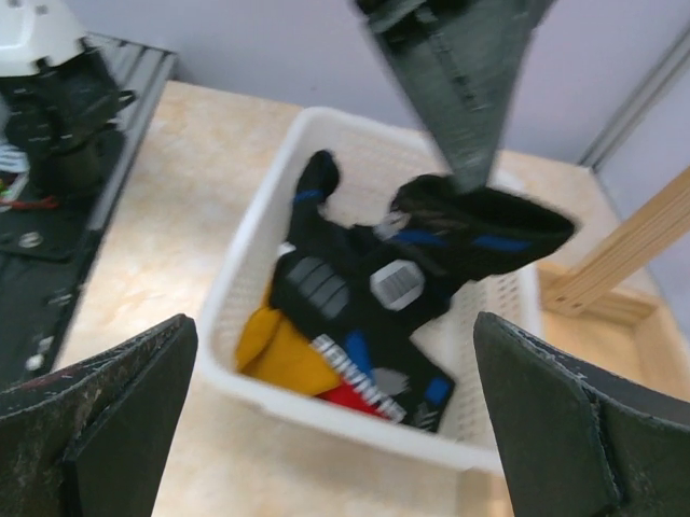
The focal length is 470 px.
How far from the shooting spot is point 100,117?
0.417m

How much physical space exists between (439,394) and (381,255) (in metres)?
0.139

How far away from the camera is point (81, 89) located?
0.393 metres

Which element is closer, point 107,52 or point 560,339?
point 560,339

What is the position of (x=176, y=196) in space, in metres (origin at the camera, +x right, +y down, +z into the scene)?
(-0.189, -0.069, 0.523)

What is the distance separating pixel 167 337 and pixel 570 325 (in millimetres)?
529

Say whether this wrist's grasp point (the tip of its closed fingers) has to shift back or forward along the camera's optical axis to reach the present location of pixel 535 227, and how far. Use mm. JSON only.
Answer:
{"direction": "forward", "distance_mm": 52}

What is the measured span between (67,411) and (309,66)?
711mm

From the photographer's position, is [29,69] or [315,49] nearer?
[29,69]

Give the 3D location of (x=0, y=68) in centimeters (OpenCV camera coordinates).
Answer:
(-26.7, -14.8, 36.0)

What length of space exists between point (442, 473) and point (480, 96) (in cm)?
32.7

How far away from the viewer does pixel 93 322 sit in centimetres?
40.6

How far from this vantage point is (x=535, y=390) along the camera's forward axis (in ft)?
0.338

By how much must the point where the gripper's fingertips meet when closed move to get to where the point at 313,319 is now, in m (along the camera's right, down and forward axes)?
(-0.024, 0.030, 0.245)

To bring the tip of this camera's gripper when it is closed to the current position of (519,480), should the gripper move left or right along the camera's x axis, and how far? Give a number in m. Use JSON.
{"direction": "right", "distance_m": 0.046}

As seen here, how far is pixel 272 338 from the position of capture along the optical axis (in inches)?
15.23

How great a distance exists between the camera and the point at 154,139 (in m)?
0.571

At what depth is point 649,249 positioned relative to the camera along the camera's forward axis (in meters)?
0.459

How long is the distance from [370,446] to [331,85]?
555mm

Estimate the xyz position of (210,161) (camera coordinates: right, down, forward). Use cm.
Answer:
(-16.5, -12.0, 57.4)

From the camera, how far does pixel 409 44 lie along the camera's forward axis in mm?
200

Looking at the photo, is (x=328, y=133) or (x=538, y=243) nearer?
(x=538, y=243)

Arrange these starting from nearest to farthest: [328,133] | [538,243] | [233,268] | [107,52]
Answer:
[538,243] < [233,268] < [328,133] < [107,52]

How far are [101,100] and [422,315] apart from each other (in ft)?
1.164

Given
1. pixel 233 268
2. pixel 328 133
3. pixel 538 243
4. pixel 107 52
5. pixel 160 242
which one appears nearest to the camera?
pixel 538 243

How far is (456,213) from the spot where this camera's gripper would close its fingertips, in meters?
0.086

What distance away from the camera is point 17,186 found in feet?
1.522
